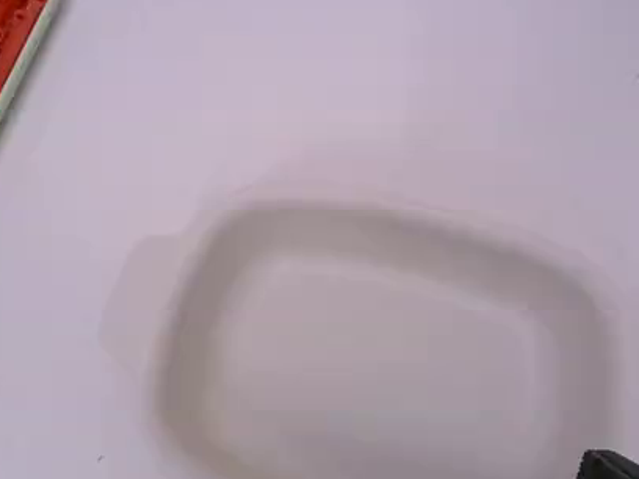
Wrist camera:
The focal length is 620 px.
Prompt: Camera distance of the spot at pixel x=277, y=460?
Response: I'd say 26.7 cm.

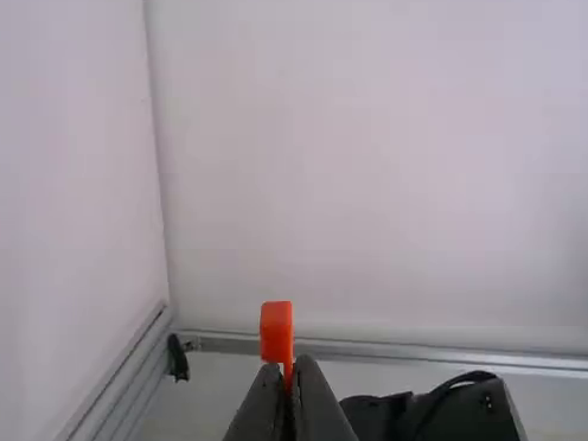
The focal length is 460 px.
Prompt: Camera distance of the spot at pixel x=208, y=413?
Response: I'd say 112.2 cm.

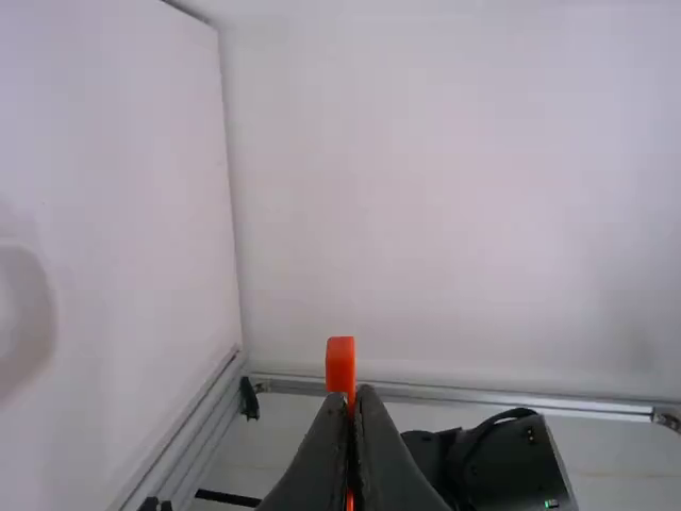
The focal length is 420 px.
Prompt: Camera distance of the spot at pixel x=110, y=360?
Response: I'd say 54.2 cm.

